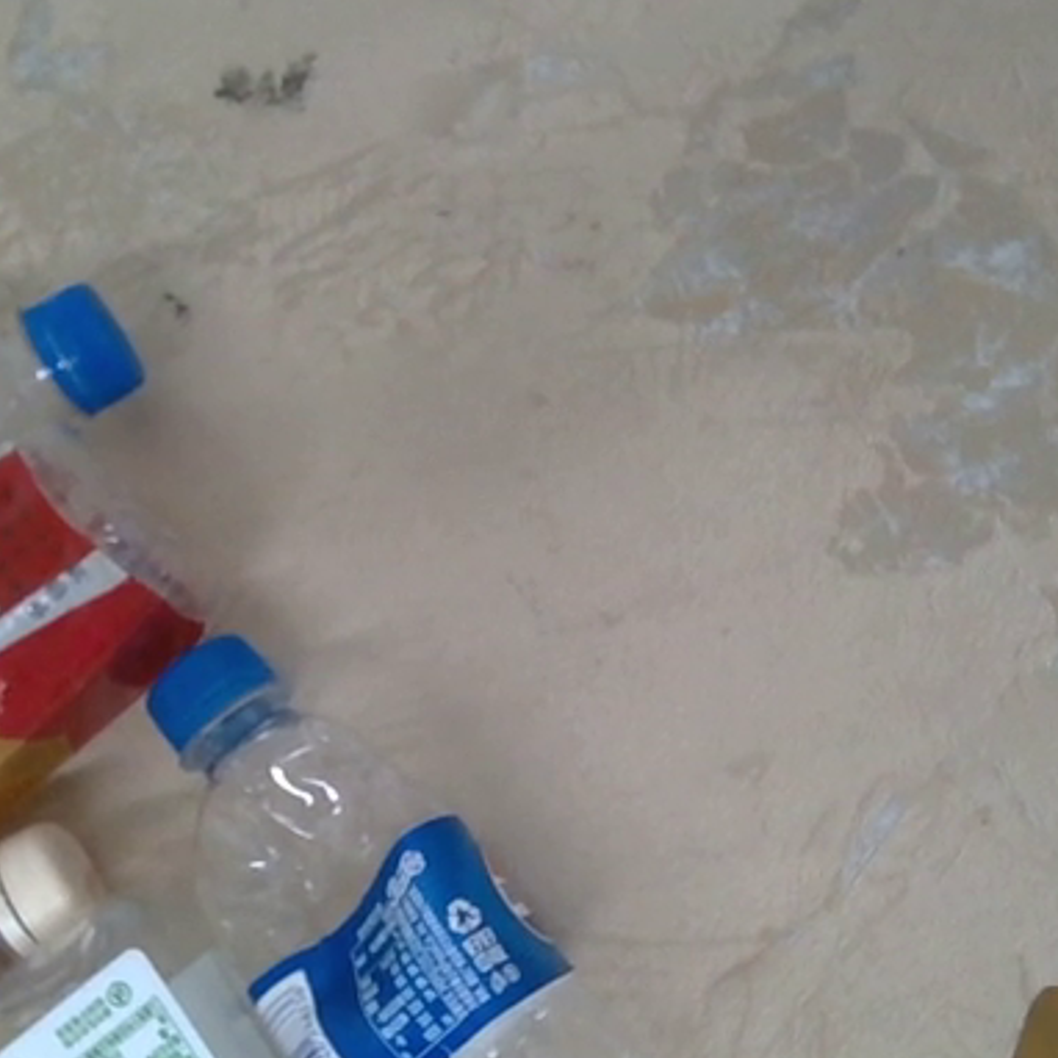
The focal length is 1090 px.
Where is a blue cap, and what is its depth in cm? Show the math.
Pixel: (76, 333)
Endpoints: (53, 298), (115, 400)
Size in pixels = √((115 − 53)² + (400 − 298)²) = 119 px
True size ≈ 2.8 cm
Distance = focal length × true size / size in pixels = 1090 × 2.8 / 119 = 25.6 cm
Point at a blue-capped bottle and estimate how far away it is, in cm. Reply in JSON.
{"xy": [433, 1026], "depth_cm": 21.3}
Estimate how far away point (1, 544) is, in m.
0.239
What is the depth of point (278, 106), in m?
0.321
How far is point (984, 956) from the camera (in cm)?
24.6
